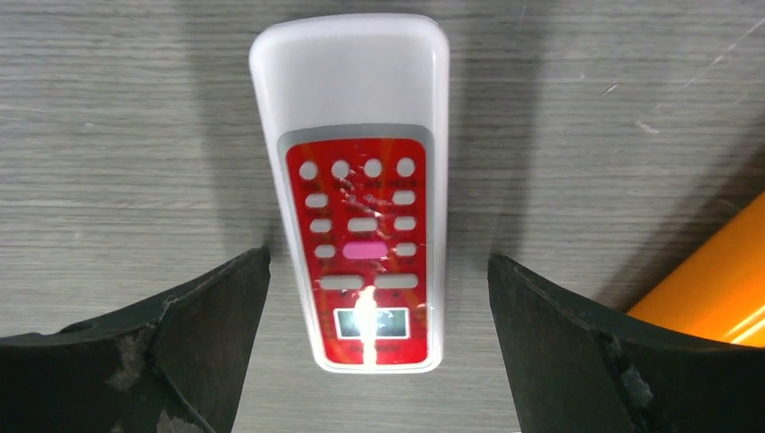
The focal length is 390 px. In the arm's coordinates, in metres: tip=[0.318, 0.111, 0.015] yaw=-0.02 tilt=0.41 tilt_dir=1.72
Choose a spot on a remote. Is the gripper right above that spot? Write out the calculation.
Remote: pixel (349, 69)
Spot straight below the gripper: (376, 261)
Gap right in the image ~ -0.005 m
Gap up in the image ~ 0.071 m
Image right, in the arm's axes = (cos(yaw), sin(yaw)) = (cos(-0.02), sin(-0.02)) = (1.000, -0.020)
Image up, in the arm's axes = (-sin(yaw), cos(yaw)) = (0.020, 1.000)
Move = gap right * image right + gap up * image up = -0.005 * (1.000, -0.020) + 0.071 * (0.020, 1.000) = (-0.004, 0.071) m
Target = tip + move = (0.318, 0.111) + (-0.004, 0.071) = (0.314, 0.182) m
Distance to move = sqrt((-0.004)**2 + 0.071**2) = 0.071 m
Lined up (within 0.02 m)? 0.071 >= 0.02, so no
